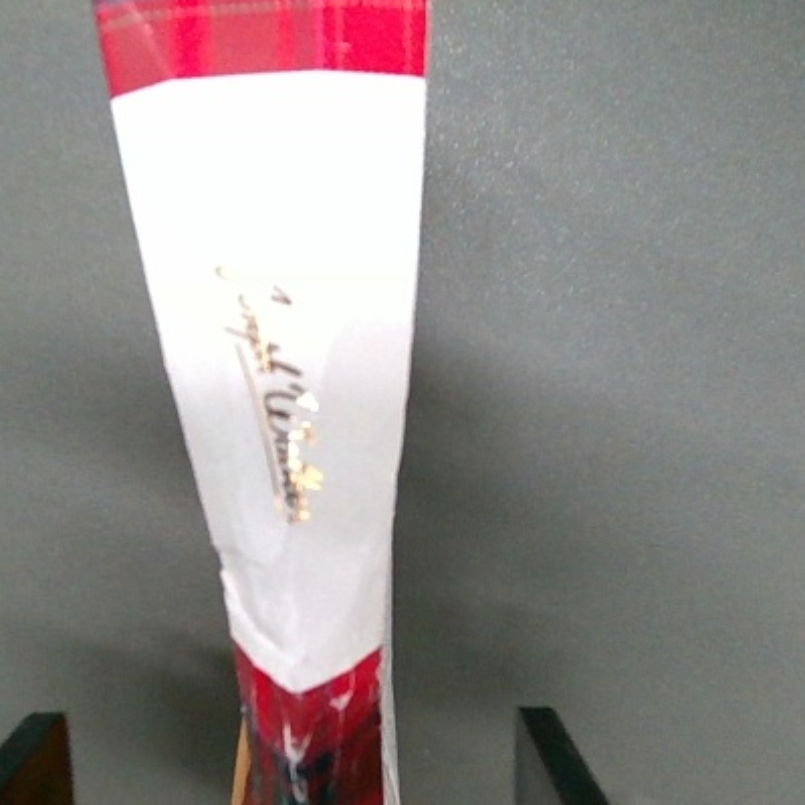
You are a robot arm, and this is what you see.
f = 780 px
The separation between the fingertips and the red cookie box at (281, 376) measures 3.5 inches.
